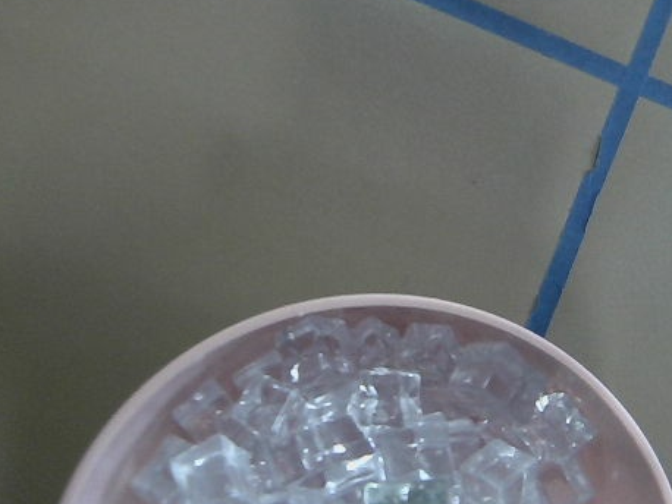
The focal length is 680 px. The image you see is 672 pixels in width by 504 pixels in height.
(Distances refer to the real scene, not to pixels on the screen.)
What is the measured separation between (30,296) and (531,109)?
9.16 inches

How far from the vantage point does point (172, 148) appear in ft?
0.950

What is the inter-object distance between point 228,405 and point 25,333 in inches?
4.20

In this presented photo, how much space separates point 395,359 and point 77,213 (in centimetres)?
14.8

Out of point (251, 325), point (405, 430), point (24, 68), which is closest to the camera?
point (251, 325)

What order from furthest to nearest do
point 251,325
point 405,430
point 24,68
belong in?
point 24,68 > point 405,430 > point 251,325

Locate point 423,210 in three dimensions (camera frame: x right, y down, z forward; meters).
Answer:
(0.039, -0.019, 0.299)

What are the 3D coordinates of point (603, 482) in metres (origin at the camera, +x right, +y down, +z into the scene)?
(0.095, 0.082, 0.245)

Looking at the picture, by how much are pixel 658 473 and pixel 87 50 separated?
265 millimetres

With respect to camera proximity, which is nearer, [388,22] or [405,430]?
[405,430]

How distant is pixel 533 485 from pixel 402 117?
0.511 ft

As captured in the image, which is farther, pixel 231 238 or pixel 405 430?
pixel 231 238

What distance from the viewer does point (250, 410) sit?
0.243 m

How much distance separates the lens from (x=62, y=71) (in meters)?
0.283

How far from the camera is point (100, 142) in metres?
0.287

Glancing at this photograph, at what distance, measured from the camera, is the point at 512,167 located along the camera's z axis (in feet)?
0.984

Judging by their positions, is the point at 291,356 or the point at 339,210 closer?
the point at 291,356

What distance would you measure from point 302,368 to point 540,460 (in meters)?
0.091

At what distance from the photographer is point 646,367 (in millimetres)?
314

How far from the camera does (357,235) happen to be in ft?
0.979

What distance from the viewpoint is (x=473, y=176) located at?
299 mm

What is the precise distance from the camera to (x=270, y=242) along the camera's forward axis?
29.6 cm

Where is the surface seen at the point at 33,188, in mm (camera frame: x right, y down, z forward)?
(-128, -27, 288)
